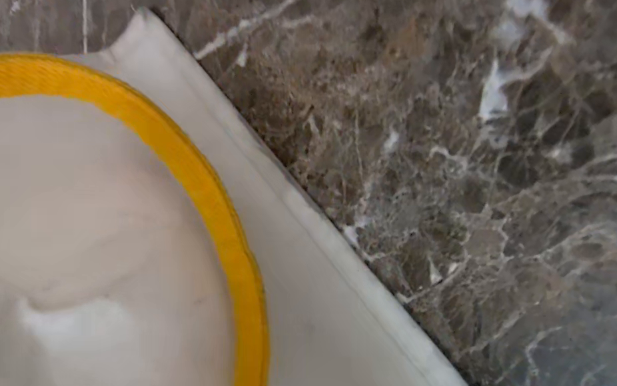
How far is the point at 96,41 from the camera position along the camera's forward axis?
12.84 inches

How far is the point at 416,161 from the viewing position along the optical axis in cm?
21.9

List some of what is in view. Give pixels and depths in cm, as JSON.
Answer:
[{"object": "yellow handle", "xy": [239, 287], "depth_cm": 17.5}]

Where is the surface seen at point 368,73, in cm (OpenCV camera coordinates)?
(2.3, -4.9, 22.1)

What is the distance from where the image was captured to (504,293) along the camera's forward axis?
21.2 cm

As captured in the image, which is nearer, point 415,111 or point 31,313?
point 31,313

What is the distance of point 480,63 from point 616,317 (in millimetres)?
99

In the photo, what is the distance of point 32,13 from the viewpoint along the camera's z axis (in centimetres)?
36.9

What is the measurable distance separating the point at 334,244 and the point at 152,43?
165 millimetres

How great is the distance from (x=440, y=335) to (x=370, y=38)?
13.1 centimetres

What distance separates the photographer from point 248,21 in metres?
0.25

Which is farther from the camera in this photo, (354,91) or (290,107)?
(290,107)

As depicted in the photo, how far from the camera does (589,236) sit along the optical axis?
19.3 centimetres

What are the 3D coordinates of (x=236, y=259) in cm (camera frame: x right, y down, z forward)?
(-2.9, 2.5, 17.8)

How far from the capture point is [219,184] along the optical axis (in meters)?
0.18

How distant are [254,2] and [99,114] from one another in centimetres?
10.1

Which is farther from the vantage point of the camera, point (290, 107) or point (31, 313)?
point (290, 107)

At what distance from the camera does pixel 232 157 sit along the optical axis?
0.861 ft
